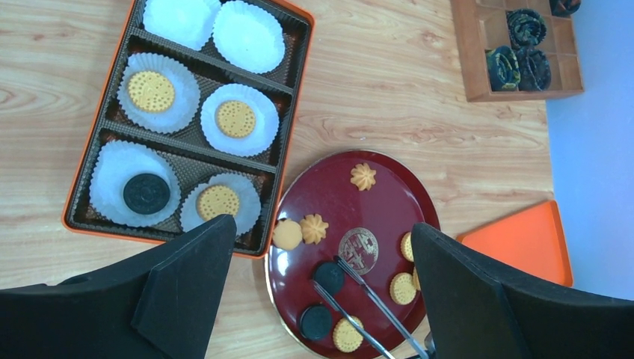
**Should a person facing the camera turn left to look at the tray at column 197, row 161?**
no

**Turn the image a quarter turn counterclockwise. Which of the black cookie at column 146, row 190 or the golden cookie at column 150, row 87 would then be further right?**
the black cookie

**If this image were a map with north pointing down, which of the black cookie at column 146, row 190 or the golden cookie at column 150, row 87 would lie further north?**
the black cookie

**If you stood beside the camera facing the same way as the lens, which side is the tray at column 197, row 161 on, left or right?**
left

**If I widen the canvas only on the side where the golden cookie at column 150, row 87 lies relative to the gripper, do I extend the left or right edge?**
left

